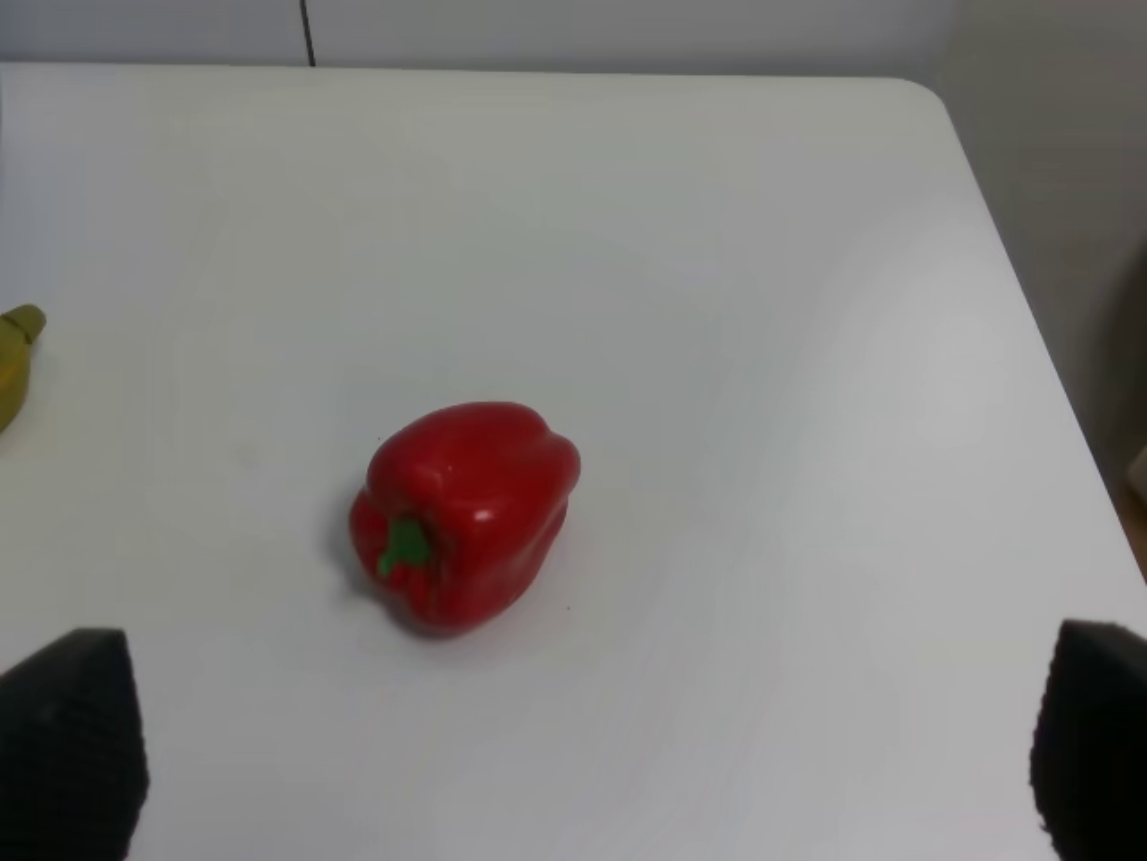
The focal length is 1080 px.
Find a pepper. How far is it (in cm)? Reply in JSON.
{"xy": [459, 506], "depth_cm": 37.3}
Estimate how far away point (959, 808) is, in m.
0.376
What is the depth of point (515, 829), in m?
0.370
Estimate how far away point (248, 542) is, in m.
0.448
